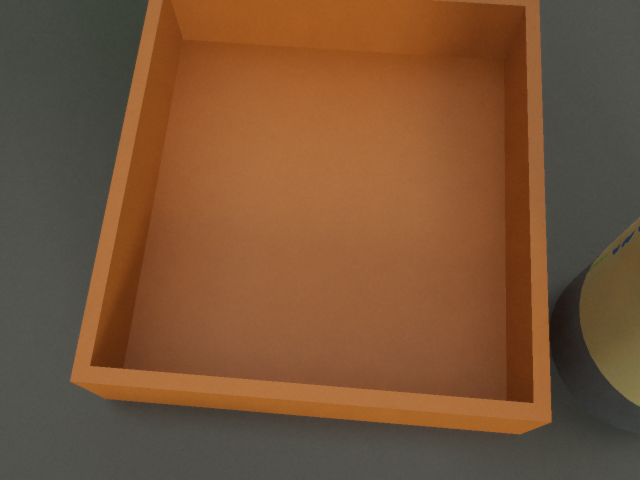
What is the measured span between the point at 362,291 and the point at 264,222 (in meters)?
0.055

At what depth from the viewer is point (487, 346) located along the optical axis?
30.6 centimetres

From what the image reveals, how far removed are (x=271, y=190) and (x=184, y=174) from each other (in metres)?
0.042

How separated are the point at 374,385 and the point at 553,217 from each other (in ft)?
0.379

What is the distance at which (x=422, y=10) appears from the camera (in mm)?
327

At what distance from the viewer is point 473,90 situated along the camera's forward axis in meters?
0.352

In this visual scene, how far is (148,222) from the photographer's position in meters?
0.326

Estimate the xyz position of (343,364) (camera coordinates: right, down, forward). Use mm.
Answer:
(10, 53, 304)

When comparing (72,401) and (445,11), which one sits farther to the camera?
(445,11)

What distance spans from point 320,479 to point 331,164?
0.142 m

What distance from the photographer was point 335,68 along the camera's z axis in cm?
35.7

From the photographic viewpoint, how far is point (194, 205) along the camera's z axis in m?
0.331

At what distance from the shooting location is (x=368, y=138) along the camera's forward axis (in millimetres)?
343

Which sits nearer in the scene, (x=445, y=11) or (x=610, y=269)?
(x=610, y=269)

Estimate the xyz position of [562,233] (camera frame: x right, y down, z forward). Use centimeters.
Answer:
(11.2, -0.3, 32.8)

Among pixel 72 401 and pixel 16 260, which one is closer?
pixel 72 401

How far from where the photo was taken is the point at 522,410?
0.841ft
